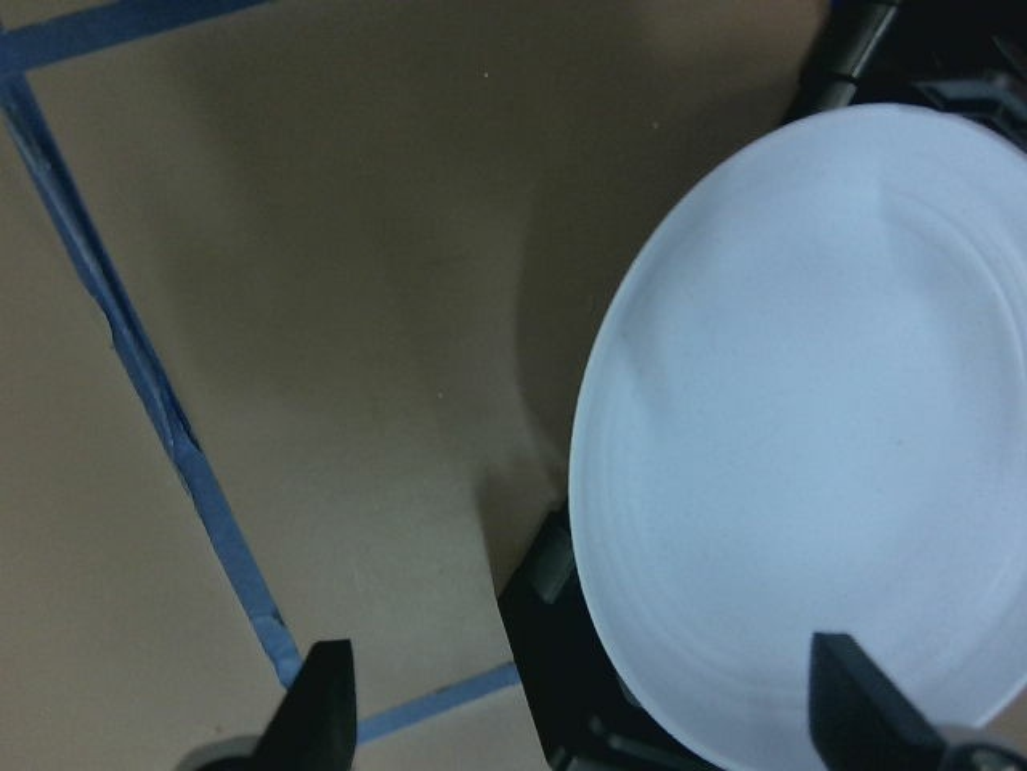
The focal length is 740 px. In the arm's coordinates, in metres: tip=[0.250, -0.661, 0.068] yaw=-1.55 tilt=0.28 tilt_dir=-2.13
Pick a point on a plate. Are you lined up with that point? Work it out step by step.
Plate: pixel (799, 458)
Going straight down, the gripper lands at: (487, 485)
Gap right in the picture: about 0.101 m
Gap up in the picture: about 0.007 m
Picture right, in the arm's axes = (cos(yaw), sin(yaw)) = (cos(-1.55), sin(-1.55)) = (0.021, -1.000)
Picture up, in the arm's axes = (-sin(yaw), cos(yaw)) = (1.000, 0.021)
Move = gap right * picture right + gap up * picture up = 0.101 * (0.021, -1.000) + 0.007 * (1.000, 0.021) = (0.009, -0.101) m
Target = tip + move = (0.250, -0.661) + (0.009, -0.101) = (0.259, -0.762) m
Length of the move = sqrt(0.009^2 + (-0.101)^2) = 0.101 m
Lined up (within 0.02 m)? 0.101 >= 0.02, so no
